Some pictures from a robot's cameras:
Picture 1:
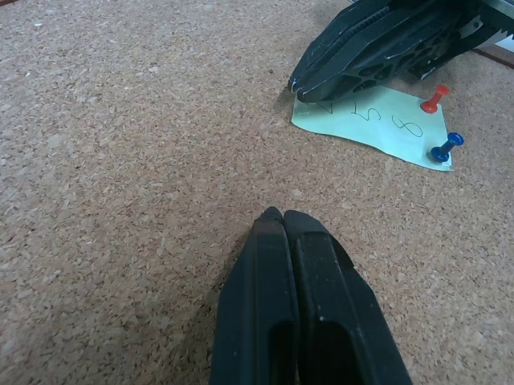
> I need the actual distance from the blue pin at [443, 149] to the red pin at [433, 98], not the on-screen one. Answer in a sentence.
My estimate is 1.4 inches.
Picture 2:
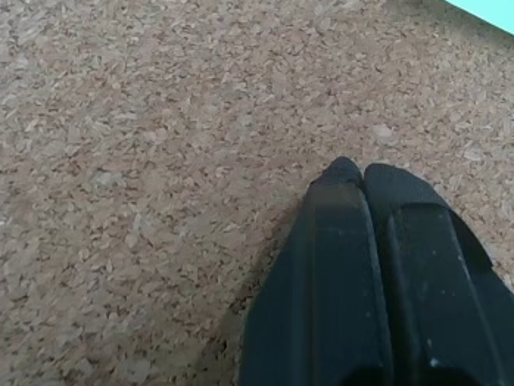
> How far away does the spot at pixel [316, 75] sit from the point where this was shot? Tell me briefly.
Maybe 4.7 inches.
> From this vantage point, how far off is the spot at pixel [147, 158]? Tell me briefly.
Looks like 4.2 inches.
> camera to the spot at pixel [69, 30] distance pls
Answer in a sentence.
Its depth is about 4.6 inches.
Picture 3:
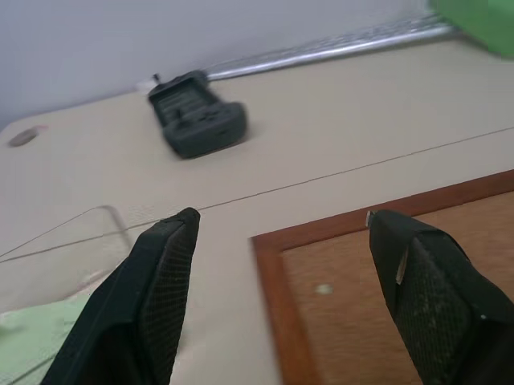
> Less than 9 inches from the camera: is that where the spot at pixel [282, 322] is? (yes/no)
Yes
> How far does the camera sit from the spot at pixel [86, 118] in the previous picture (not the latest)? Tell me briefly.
Close to 4.3 inches.
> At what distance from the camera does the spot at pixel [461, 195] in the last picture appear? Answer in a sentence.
It's roughly 8.4 inches from the lens.
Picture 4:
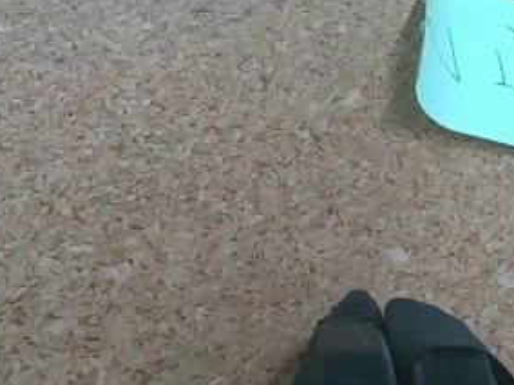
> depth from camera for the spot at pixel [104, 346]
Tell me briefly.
3.9 inches, roughly.
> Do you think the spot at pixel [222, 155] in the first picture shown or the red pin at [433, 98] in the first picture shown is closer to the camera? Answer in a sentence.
The closer one is the spot at pixel [222, 155] in the first picture shown.
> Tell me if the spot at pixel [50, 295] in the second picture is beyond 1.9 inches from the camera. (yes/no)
Yes
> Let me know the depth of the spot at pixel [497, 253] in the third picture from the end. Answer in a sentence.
It's about 4.1 inches away.
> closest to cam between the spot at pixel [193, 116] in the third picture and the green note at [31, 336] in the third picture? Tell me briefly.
the green note at [31, 336] in the third picture
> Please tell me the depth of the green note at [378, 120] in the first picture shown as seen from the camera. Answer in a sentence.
The depth is 5.9 inches.
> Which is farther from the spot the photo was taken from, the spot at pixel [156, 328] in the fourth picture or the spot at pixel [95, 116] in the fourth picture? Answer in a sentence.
The spot at pixel [95, 116] in the fourth picture, it's more distant.
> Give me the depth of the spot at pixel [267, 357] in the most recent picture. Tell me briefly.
4.0 inches from the camera.
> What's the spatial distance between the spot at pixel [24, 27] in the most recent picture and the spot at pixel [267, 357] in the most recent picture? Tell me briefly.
Around 3.1 inches, point to point.
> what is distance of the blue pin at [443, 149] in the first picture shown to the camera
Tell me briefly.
5.4 inches.
